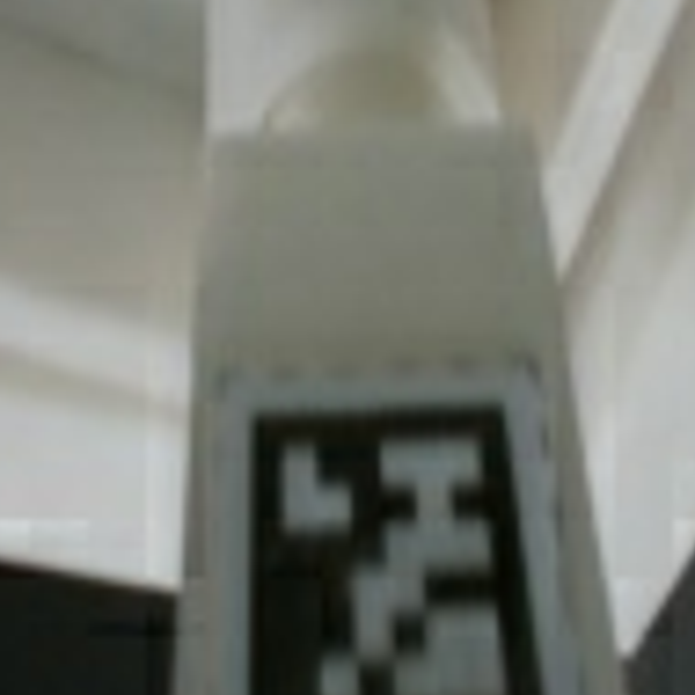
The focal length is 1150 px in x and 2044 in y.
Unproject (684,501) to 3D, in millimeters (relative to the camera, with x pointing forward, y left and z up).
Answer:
(159, -45, -12)

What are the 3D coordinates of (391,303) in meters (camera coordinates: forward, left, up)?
(0.097, -0.004, 0.002)

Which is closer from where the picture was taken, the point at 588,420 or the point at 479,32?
the point at 479,32

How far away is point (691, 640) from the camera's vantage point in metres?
0.23

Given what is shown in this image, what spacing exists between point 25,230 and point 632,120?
0.07 meters

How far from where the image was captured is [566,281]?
0.14m

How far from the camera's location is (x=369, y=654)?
0.267ft

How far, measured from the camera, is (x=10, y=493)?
0.494 ft

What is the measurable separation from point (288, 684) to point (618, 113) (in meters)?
0.06

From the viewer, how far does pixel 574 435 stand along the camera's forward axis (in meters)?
0.09

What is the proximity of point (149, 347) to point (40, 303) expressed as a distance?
0.044ft

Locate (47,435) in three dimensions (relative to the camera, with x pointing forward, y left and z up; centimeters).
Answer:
(14.6, 3.8, -0.6)

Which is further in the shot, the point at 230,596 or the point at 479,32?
the point at 479,32

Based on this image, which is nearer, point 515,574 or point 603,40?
point 515,574

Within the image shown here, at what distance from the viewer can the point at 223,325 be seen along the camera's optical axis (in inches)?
3.80

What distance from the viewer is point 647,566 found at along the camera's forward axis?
0.542 ft

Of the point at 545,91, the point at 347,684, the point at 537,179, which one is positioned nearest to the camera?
the point at 347,684

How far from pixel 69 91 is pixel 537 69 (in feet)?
0.20

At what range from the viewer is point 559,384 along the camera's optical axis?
9.3 cm

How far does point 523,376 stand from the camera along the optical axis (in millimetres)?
94

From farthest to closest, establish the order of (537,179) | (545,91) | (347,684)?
(545,91)
(537,179)
(347,684)

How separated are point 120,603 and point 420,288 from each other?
0.12 metres

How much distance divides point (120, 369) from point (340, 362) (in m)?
0.05
